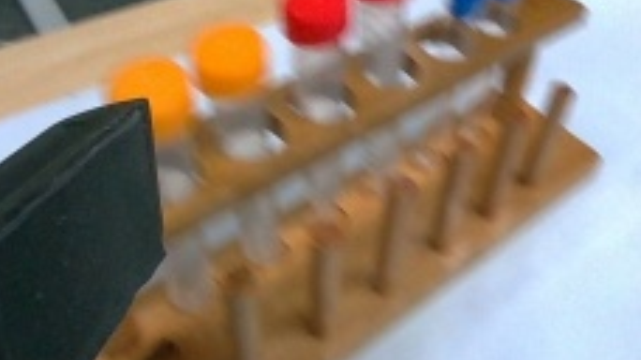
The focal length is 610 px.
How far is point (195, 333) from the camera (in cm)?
21.6
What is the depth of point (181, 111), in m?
0.170
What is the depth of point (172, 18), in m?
0.430
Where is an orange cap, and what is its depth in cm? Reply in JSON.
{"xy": [229, 54], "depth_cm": 16.4}
